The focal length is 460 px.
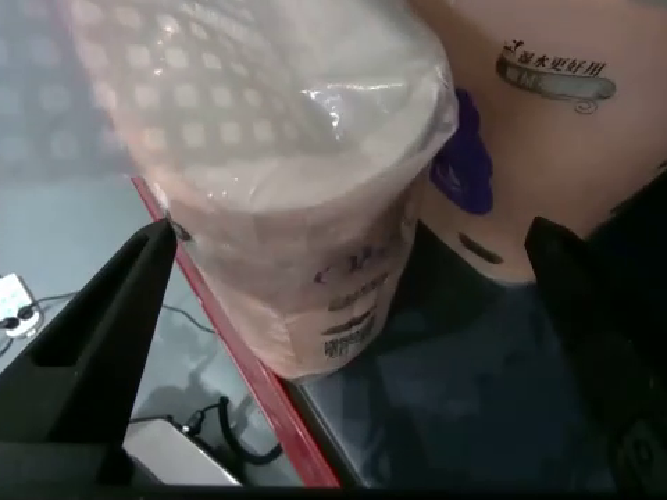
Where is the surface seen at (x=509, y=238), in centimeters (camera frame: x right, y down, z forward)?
(8.4, -0.6, 22.4)

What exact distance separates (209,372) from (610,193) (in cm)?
103.9

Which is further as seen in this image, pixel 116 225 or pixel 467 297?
pixel 116 225

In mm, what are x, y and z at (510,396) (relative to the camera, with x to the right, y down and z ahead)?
(90, 75, 239)

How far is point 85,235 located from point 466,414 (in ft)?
3.95

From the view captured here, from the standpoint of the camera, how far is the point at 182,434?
86.1cm

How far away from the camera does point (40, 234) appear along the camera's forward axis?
1.19 m

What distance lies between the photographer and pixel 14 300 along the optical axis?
1.12 meters

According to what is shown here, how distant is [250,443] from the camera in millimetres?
1025

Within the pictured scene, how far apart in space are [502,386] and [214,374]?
94.3cm

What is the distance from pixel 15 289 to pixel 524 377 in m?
1.28

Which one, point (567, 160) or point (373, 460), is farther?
point (373, 460)

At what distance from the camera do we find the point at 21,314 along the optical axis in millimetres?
1110

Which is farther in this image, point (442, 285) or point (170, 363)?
point (170, 363)

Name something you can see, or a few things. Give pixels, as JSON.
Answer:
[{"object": "tissue pack", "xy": [288, 181]}]

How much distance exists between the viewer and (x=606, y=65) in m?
0.12

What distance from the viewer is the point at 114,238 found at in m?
1.19

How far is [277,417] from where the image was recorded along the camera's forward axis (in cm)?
27.4
